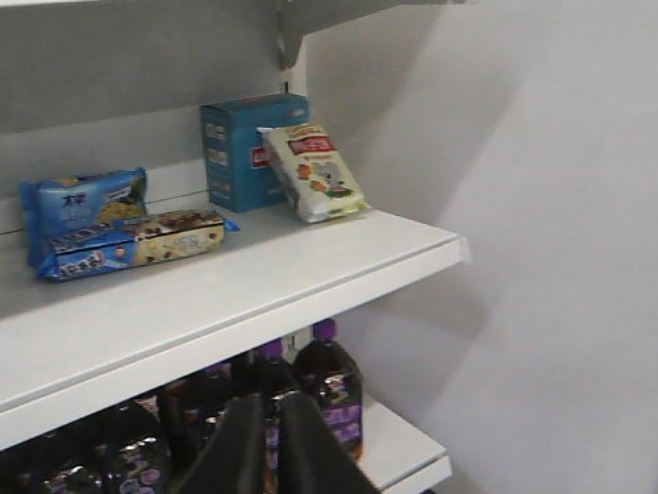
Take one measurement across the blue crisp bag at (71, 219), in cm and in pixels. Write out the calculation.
Actual span: about 14.6 cm
Edges: (25, 225), (146, 210)
Span in the image = sqrt((146 - 25)^2 + (225 - 210)^2) = 122 px
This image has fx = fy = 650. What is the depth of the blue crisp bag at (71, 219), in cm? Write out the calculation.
Depth = focal length * actual span / span in the image = 650 * 14.6 / 122 = 77.8 cm
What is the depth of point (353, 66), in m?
1.078
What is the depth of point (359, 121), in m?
1.106
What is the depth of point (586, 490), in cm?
95.1
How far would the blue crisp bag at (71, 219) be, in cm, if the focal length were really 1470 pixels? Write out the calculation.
Depth = focal length * actual span / span in the image = 1470 * 14.6 / 122 = 175.9 cm
